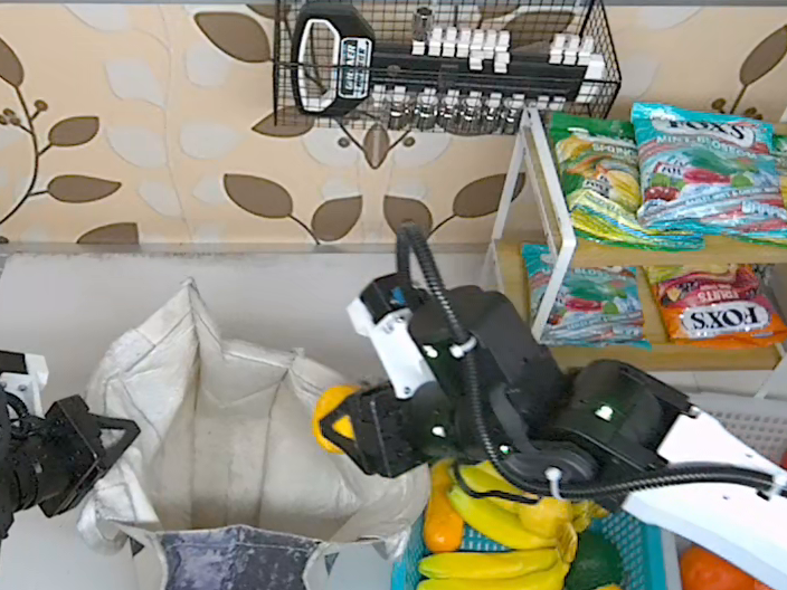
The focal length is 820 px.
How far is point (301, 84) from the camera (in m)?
0.87
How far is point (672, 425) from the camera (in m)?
0.49
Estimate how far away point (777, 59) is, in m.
1.03
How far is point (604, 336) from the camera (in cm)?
88.6
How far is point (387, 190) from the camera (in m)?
1.19
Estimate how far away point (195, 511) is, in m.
0.96
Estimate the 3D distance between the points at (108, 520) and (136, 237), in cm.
63.8
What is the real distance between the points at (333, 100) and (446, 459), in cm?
45.7
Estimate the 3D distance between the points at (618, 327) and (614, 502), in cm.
43.5
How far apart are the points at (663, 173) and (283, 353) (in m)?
0.39
